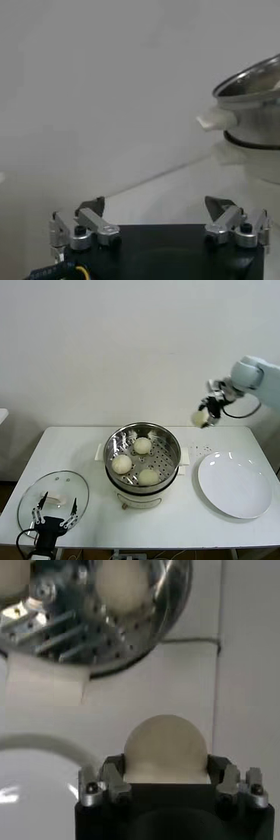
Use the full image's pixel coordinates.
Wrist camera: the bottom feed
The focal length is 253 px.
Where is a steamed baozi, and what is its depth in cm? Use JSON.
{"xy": [166, 749], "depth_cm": 22.1}
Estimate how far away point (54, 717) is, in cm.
45.6
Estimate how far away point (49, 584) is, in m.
0.336
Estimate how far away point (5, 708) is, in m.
0.433
